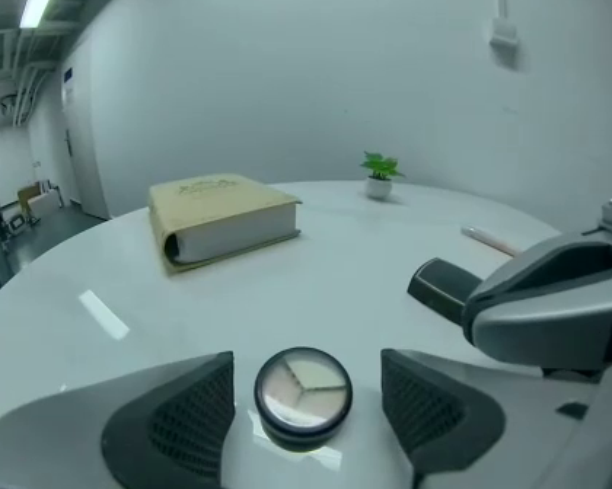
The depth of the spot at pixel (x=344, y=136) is 78.7 centimetres.
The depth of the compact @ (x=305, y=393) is 9.8 centimetres.
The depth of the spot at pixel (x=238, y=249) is 23.4 centimetres.
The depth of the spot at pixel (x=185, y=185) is 31.8 centimetres.
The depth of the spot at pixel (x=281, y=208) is 24.8 centimetres.
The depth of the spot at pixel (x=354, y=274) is 21.7 centimetres.
